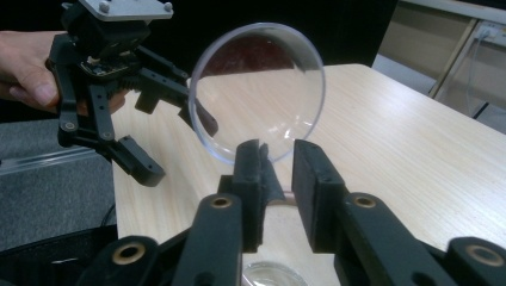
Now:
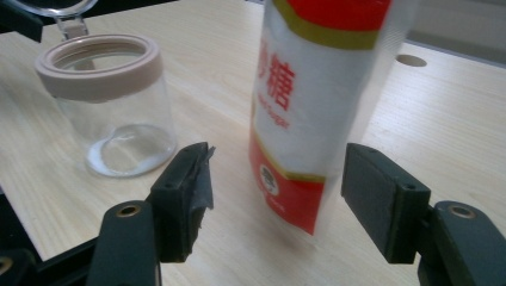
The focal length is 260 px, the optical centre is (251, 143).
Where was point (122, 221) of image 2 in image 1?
on the gripper
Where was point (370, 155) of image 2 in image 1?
on the gripper
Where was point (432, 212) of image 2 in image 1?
on the gripper
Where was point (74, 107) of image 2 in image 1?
out of view
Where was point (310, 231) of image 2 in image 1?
out of view
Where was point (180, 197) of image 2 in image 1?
on the gripper
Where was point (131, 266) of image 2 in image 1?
on the gripper
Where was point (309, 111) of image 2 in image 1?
out of view
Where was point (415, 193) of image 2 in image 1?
on the gripper
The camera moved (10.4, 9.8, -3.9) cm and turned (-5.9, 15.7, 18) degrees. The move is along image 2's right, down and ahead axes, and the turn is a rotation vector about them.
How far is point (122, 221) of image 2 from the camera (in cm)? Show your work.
Match in image 1: it moves with the camera, so can't triangulate
Depth by eye ≈ 6.3 cm
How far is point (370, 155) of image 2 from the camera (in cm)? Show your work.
Match in image 1: it moves with the camera, so can't triangulate
Depth by eye ≈ 8.8 cm
